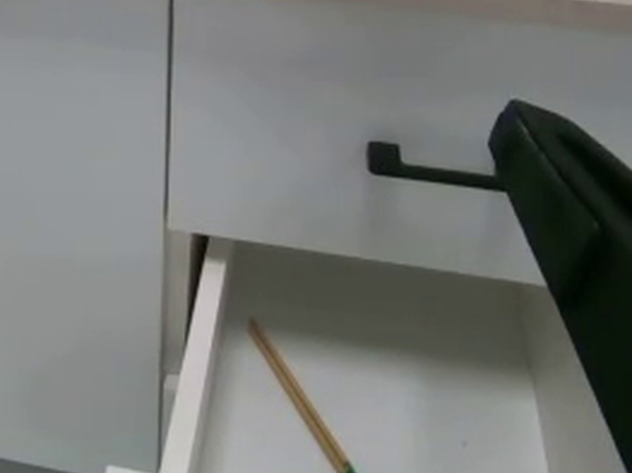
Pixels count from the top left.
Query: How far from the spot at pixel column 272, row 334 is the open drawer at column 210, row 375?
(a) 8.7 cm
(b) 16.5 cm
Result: (b)
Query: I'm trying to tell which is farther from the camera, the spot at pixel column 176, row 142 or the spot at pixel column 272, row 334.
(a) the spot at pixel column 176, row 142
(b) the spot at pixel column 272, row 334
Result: (b)
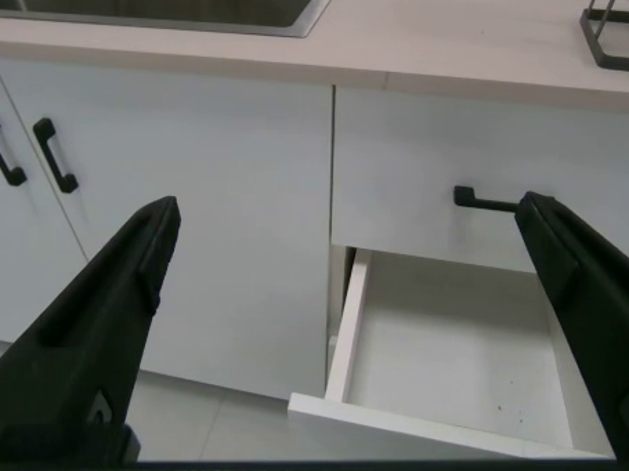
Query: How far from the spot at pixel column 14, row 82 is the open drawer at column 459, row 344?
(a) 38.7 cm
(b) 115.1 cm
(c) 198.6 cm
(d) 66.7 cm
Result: (d)
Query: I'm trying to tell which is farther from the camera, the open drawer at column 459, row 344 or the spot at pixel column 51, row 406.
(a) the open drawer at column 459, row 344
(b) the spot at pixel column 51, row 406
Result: (a)
